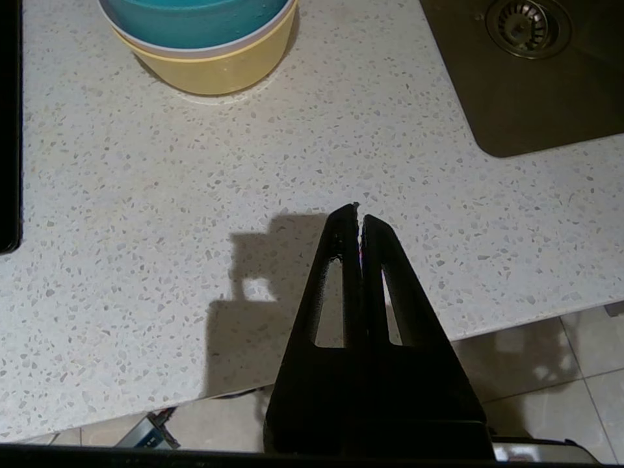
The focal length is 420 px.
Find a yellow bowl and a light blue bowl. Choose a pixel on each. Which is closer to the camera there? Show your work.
Yellow bowl: pixel (213, 75), depth ≈ 26.0 cm
Light blue bowl: pixel (173, 23), depth ≈ 22.4 cm
Comparison: 22.4 < 26.0
Closer: light blue bowl
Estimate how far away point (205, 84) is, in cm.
26.7
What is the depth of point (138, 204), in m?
0.257
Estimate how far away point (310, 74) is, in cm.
28.5
